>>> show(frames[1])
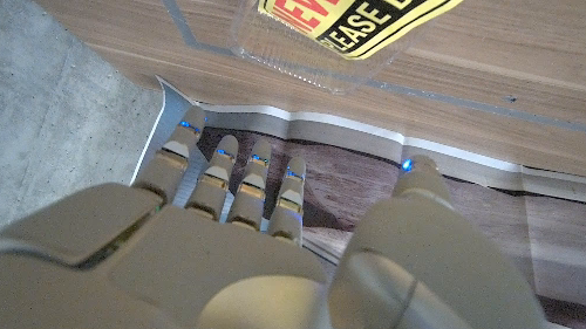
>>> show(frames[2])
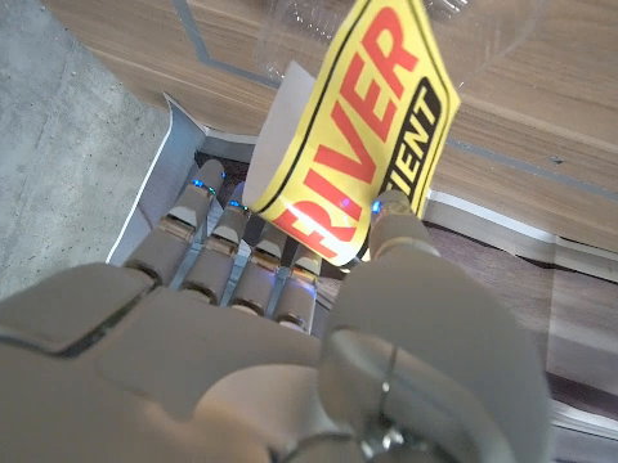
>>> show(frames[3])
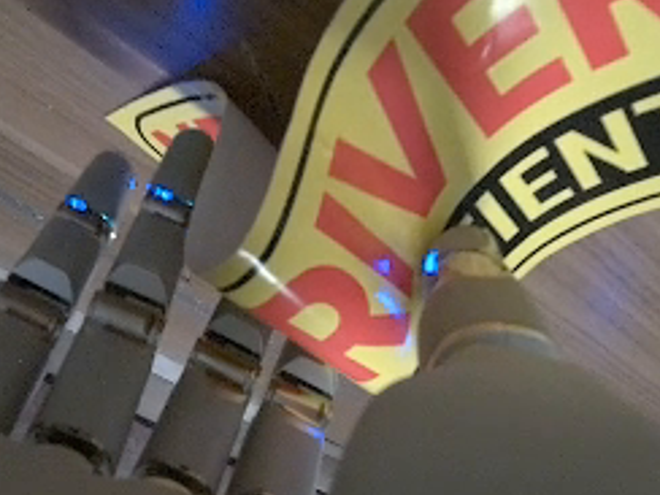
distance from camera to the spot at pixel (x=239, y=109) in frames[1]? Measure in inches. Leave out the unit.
21.8

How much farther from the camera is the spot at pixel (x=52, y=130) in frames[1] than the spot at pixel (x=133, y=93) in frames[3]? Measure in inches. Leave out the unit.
8.8

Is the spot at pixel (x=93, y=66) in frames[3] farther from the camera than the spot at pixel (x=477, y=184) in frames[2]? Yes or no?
no

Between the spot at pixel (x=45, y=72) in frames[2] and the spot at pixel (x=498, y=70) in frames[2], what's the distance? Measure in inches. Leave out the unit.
21.5

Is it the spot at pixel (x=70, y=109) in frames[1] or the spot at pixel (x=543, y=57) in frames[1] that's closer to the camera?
spot at pixel (x=543, y=57) in frames[1]

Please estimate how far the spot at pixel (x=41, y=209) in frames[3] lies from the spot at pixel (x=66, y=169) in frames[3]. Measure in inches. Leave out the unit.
2.4

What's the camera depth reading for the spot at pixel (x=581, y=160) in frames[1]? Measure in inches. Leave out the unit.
17.8

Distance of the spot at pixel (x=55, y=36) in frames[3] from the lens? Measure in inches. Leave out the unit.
7.2

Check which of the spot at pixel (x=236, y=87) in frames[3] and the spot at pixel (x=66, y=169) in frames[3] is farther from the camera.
spot at pixel (x=66, y=169) in frames[3]

